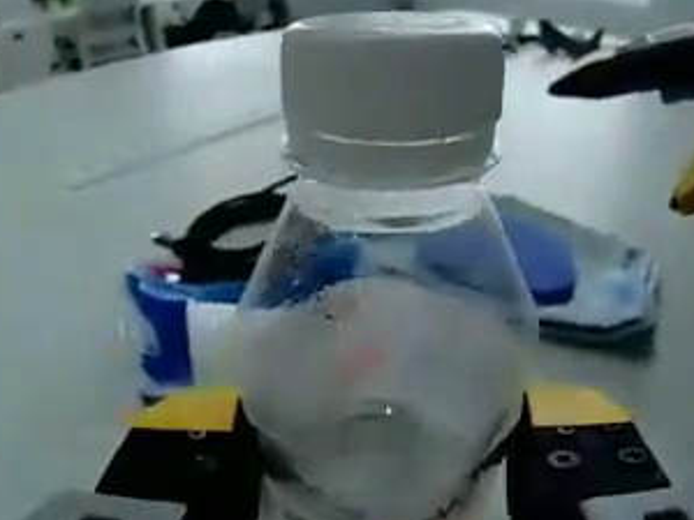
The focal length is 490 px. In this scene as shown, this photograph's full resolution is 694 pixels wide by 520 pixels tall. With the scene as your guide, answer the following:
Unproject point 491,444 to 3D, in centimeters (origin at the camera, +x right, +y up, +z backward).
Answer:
(2.5, -3.4, -8.1)

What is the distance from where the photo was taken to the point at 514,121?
57.8 centimetres

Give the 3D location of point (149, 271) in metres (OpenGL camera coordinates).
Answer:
(-0.121, -0.010, -0.285)

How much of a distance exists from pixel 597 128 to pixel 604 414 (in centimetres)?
58.8

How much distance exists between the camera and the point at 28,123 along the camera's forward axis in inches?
23.29

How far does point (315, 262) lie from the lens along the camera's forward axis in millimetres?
75

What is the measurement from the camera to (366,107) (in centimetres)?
6.2

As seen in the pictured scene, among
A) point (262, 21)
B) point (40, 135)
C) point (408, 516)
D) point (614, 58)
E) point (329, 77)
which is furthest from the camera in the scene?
point (262, 21)

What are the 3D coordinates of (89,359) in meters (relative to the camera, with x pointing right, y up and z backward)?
(-0.142, -0.060, -0.243)

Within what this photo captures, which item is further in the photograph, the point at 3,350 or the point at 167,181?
the point at 167,181

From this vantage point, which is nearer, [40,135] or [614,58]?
[614,58]

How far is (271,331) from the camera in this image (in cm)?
8.2

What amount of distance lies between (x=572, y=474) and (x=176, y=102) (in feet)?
2.276

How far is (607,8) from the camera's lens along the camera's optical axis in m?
1.849

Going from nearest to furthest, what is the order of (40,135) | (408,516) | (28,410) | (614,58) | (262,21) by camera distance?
(408,516) < (28,410) < (614,58) < (40,135) < (262,21)

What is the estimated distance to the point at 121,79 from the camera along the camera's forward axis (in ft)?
2.607

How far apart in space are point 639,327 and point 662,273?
10.0 centimetres

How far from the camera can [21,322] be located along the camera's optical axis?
0.260 metres

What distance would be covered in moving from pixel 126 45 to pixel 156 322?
3268 mm

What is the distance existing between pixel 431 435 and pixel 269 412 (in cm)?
2.9

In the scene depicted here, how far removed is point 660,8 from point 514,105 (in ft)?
5.921

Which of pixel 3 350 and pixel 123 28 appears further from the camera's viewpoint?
pixel 123 28

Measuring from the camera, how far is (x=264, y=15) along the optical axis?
265.1 cm
